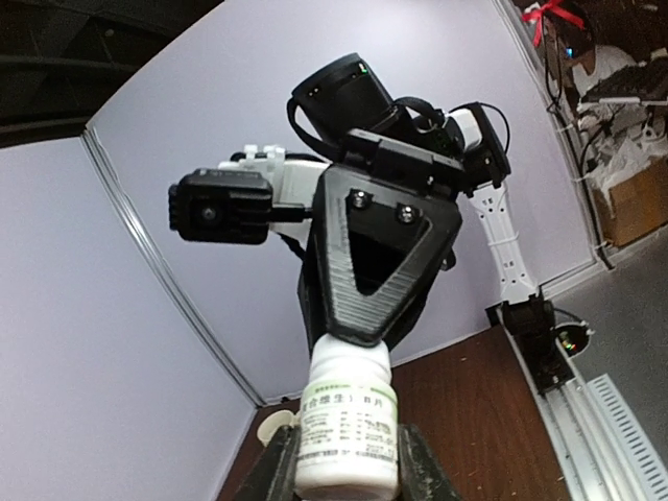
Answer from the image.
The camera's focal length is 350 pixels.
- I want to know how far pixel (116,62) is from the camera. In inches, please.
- Around 85.1 inches.
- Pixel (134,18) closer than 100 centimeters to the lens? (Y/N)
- N.
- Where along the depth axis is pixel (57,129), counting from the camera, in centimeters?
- Around 217.7 centimeters.
